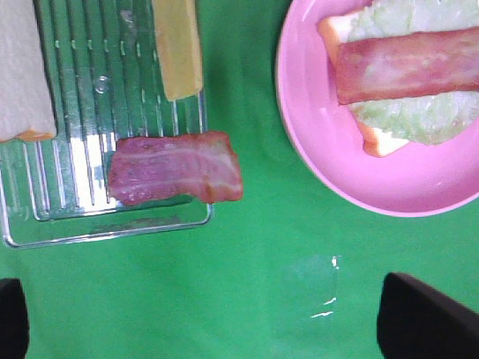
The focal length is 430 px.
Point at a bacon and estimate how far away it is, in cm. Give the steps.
Pixel: (419, 63)
Edges: (409, 34), (415, 96)
Apparent size = sqrt((415 - 409)^2 + (96 - 34)^2) = 62 px
Real size: about 4.2 cm
Depth = focal length * real size / apparent size = 430 * 4.2 / 62 = 29.1 cm
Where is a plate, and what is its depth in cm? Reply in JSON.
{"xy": [422, 180], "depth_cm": 34.3}
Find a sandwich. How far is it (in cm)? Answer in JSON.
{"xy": [429, 118], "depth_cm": 31.6}
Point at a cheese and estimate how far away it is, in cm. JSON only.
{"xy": [178, 41], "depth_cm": 28.5}
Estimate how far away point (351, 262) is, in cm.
35.6
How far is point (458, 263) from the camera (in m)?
0.37
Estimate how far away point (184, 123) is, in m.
0.32
